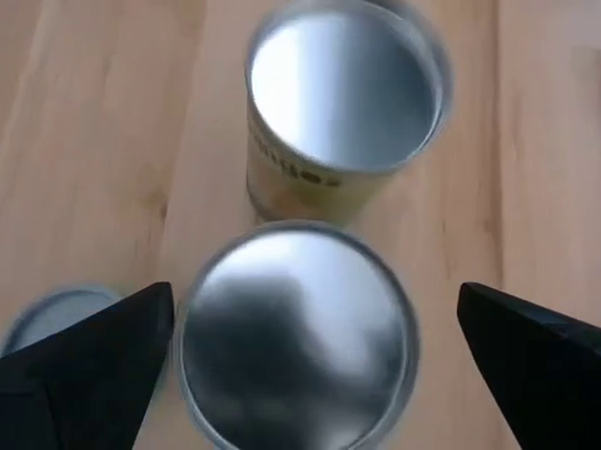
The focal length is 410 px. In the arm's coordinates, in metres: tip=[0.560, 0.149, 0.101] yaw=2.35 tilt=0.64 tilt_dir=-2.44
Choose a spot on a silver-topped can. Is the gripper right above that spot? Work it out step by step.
Silver-topped can: pixel (298, 329)
Going straight down, the gripper lands at: (321, 299)
Offset right in the picture ≈ -0.006 m
Offset up in the picture ≈ -0.008 m
Picture right, in the arm's axes = (cos(yaw), sin(yaw)) = (cos(2.35), sin(2.35)) = (-0.703, 0.711)
Picture up, in the arm's axes = (-sin(yaw), cos(yaw)) = (-0.711, -0.703)
Move = offset right × picture right + offset up × picture up = -0.006 × (-0.703, 0.711) + (-0.008) × (-0.711, -0.703) = (0.010, 0.001) m
Goal = tip + move = (0.560, 0.149) + (0.010, 0.001) = (0.570, 0.150) m
Distance to move = √(0.010² + 0.001²) = 0.010 m
Lined up (within 0.02 m)? 0.010 < 0.02, so yes
